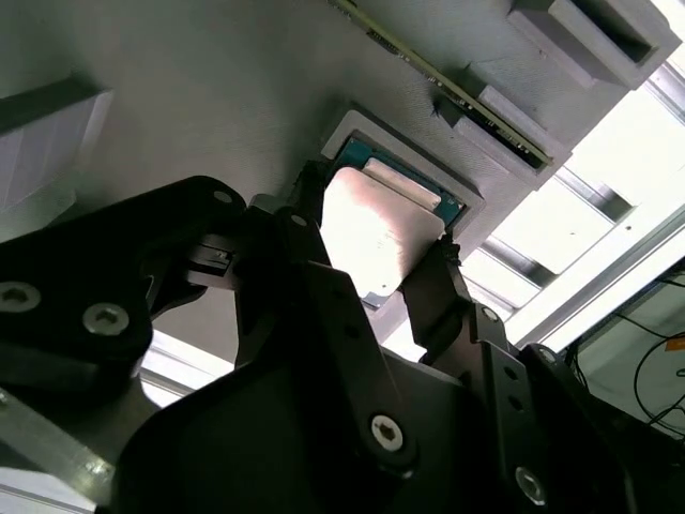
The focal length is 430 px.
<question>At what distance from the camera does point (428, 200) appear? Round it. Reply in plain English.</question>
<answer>Point (428, 200) appears at a camera distance of 14cm.</answer>
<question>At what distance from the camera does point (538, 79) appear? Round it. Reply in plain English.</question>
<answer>Point (538, 79) appears at a camera distance of 14cm.</answer>
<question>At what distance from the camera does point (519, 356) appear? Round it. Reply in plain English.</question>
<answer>Point (519, 356) appears at a camera distance of 11cm.</answer>
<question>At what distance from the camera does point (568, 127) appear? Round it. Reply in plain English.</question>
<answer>Point (568, 127) appears at a camera distance of 14cm.</answer>
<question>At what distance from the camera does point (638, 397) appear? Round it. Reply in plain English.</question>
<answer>Point (638, 397) appears at a camera distance of 127cm.</answer>
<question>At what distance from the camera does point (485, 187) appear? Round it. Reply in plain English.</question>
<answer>Point (485, 187) appears at a camera distance of 16cm.</answer>
